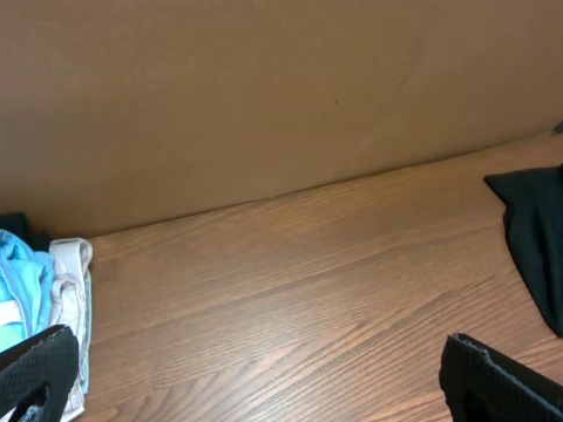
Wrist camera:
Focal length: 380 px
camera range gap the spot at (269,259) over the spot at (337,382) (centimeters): 8.9
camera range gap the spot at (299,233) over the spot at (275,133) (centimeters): 14.0
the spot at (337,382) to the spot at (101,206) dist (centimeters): 41.4
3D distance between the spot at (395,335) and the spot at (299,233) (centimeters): 22.1
